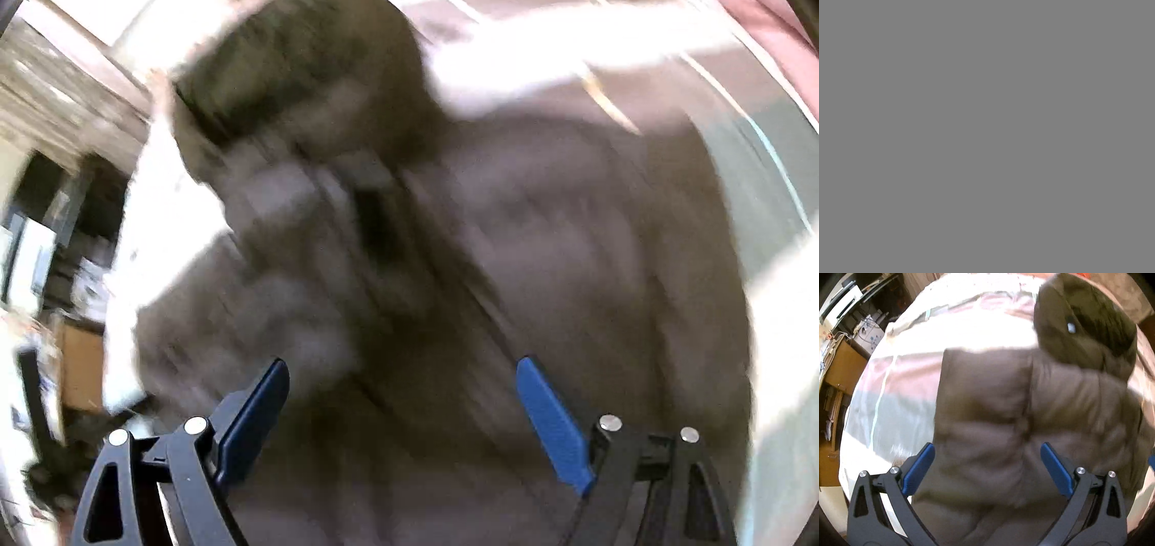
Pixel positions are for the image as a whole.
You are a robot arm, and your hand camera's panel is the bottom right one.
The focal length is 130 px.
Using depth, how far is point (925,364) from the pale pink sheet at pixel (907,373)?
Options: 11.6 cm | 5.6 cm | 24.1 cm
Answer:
5.6 cm
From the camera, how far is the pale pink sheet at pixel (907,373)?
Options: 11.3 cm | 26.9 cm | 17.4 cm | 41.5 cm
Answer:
26.9 cm
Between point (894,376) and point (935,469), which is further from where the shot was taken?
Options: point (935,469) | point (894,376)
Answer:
point (894,376)
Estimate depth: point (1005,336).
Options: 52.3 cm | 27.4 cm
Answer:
27.4 cm
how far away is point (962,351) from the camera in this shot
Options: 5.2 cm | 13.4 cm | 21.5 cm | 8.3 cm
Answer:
21.5 cm
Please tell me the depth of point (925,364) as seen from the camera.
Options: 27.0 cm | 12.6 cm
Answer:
27.0 cm
